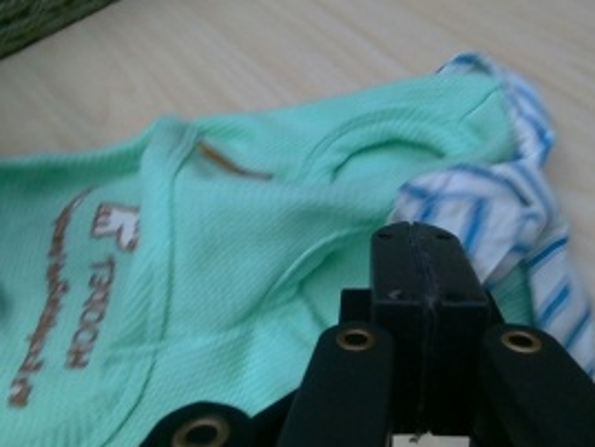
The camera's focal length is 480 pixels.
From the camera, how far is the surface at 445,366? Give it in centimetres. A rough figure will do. 7
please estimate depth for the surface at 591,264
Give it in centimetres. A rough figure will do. 17
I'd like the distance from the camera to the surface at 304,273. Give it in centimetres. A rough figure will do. 17
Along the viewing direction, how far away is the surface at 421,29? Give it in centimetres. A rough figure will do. 25
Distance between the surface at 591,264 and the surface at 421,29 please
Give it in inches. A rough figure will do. 6
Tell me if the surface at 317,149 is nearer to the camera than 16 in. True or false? True.
